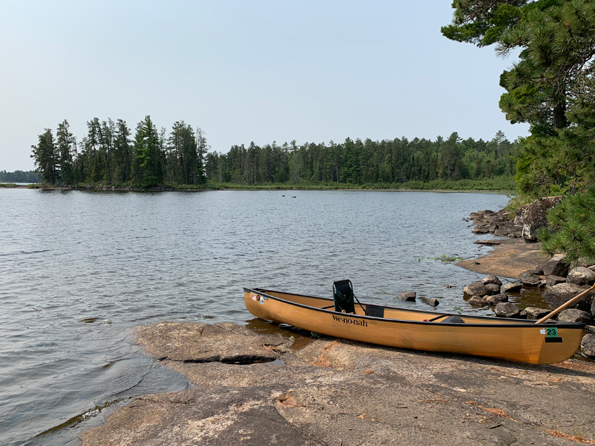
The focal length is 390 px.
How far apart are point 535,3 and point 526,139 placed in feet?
31.8

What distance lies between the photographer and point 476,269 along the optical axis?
18.5m

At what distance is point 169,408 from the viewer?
6.55m

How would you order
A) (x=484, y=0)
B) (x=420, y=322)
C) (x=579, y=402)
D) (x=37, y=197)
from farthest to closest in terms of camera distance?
1. (x=37, y=197)
2. (x=484, y=0)
3. (x=420, y=322)
4. (x=579, y=402)

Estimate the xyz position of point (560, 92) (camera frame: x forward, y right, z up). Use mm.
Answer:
(9616, 6434, 3199)

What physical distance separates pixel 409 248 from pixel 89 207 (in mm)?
45040

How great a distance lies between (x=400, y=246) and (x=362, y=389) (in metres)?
20.0

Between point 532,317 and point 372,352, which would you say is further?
point 532,317

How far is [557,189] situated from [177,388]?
20.6 m

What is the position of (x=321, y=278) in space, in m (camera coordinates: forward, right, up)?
(17.05, 1.02, -2.41)

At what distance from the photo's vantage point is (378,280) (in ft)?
55.0

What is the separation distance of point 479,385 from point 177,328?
741 cm

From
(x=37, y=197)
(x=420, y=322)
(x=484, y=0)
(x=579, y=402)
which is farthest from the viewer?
(x=37, y=197)

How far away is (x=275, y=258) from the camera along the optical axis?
21311 mm

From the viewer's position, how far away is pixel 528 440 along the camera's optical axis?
5.08 metres

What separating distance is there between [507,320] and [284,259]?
45.1 feet

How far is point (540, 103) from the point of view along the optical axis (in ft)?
35.8

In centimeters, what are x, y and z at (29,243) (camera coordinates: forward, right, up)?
(2467, -1683, -129)

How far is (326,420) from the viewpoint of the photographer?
18.7 feet

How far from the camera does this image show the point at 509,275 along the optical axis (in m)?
16.9

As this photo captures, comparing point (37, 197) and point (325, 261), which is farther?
point (37, 197)

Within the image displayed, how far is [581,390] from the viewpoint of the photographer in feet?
21.8

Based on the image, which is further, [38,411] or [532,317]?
[532,317]
